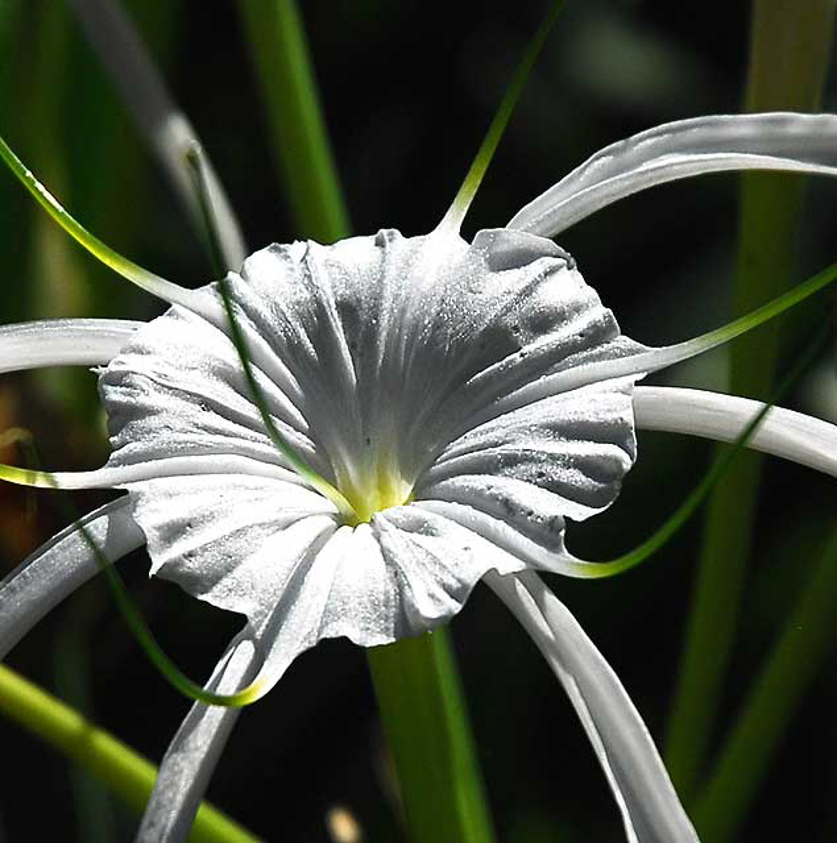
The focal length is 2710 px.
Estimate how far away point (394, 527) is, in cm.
35.0
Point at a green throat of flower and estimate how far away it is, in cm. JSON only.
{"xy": [375, 494], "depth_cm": 36.7}
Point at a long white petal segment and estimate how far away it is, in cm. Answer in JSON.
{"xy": [601, 711], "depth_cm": 34.0}
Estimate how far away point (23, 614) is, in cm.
34.9
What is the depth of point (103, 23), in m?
0.450
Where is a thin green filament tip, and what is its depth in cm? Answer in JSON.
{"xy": [207, 207], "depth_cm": 33.5}
